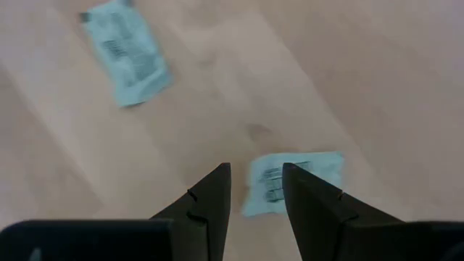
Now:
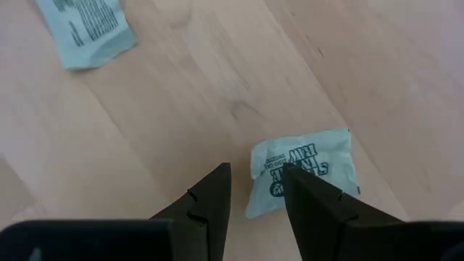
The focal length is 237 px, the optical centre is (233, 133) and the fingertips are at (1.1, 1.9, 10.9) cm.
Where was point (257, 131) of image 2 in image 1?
[272, 149]
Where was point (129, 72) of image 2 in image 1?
[168, 105]
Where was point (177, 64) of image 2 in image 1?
[207, 96]
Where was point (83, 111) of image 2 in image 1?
[134, 136]
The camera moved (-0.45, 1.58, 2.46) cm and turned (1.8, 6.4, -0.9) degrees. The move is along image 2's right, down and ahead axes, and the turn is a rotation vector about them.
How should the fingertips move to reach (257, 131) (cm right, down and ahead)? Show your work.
Match in image 1: (272, 149)
Lens distortion: small
With the camera's turn undone = (272, 149) rotated by (-1.8, -6.4, 0.9) degrees = (245, 157)
Disparity in y = 157 − 131 = 26 px
Pixels from centre = 157 − 133 = 24 px
Depth = (focal length × move down − pixels from centre × move ahead) / disparity = (237 × 1.58 − 24 × 2.46) / 26 = (374.46 − 59.04) / 26 = 315.42 / 26 = 12.1 cm
Right of the camera = (x − centre x) × depth / focal length = (257 − 233) × 12.1 / 237 = 1.2 cm
Down from the camera = (y − centre y) × depth / focal length = (131 − 133) × 12.1 / 237 = -0.1 cm
From the fingertips = (right, down, depth) − fingertips = (1.2, -0.1, 12.1) − (1.1, 1.9, 10.9) = (0.1, -2.0, 1.2) cm
Would closing now pinch that exact spot? no
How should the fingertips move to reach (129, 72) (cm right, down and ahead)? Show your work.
Match in image 1: (168, 105)
Lens distortion: small
With the camera's turn undone = (168, 105) rotated by (-1.8, -6.4, 0.9) degrees = (139, 110)
Disparity in y = 110 − 72 = 38 px
Pixels from centre = 110 − 133 = -23 px
Depth = (focal length × move down − pixels from centre × move ahead) / disparity = (237 × 1.58 − (-23) × 2.46) / 38 = (374.46 − (-56.58)) / 38 = 431.04 / 38 = 11.3 cm
Right of the camera = (x − centre x) × depth / focal length = (129 − 233) × 11.3 / 237 = -5.0 cm
Down from the camera = (y − centre y) × depth / focal length = (72 − 133) × 11.3 / 237 = -2.9 cm
From the fingertips = (right, down, depth) − fingertips = (-5.0, -2.9, 11.3) − (1.1, 1.9, 10.9) = (-6.1, -4.8, 0.4) cm
Would closing now pinch that exact spot? no
